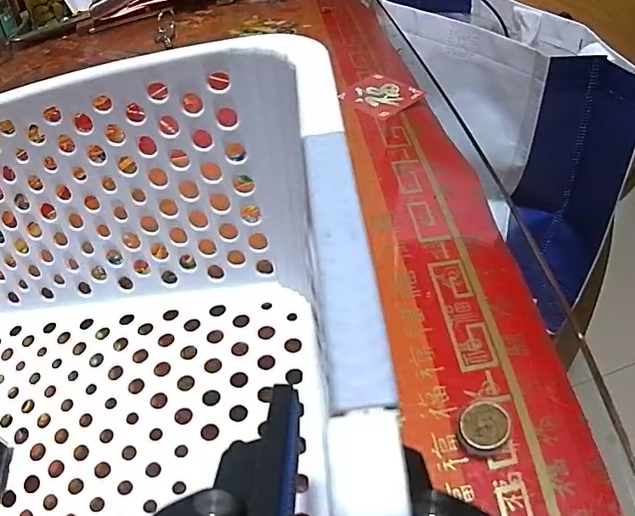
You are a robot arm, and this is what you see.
[request] Which one is closer up, the spot at pixel <504, 331> or the spot at pixel <311, 76>?
[reply] spot at pixel <311, 76>
[request] Camera distance of the white basket seen at <68, 208>? Use centimeters. Just the number.
[reply] 23.0
[request] Between the spot at pixel <241, 98> and the spot at pixel <178, 326>, which is at greater depth?
[reply] spot at pixel <178, 326>
[request] Depth reading at the spot at pixel <121, 417>? Use centimeters. Just the number.
[reply] 22.2
[request] From the camera, how far is the spot at pixel <122, 172>? Use centimeters. Just the number.
[reply] 22.2
[request] how far is it the spot at pixel <53, 336> to the white basket seen at <68, 208>
Use centimeters. Just the number.
[reply] 7.3
[request] What's the length of the vector from the spot at pixel <178, 326> to the spot at pixel <122, 172>? Use centimeters. Just the number.
[reply] 8.1
[request] How far into the scene is the spot at pixel <53, 336>, counting from the camera? Use centimeters. Just the number.
[reply] 25.3
